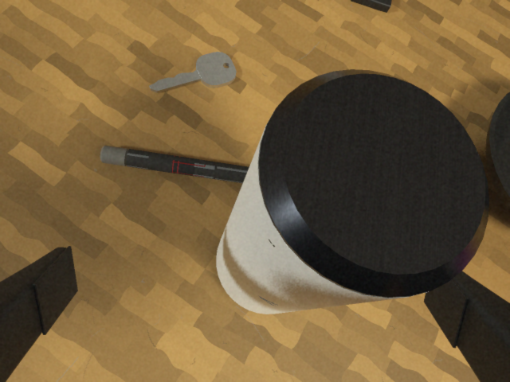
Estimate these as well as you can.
### Can you tell which is nearer the fingertips, the key at column 203, row 73 or the can at column 354, row 198?
It would be the can.

### You're trying to reach the pen at column 173, row 164. Move left or right?
Hmm, left.

### If I want the jaws centered on pixel column 246, row 69 vertically in the wrist view, how far up or down do I go?
Target offset 5 centimeters up.

### Estimate the sideways and vertical offset of pixel column 435, row 29 from the gripper's line of sight.
13 centimeters right and 7 centimeters up, roughly.

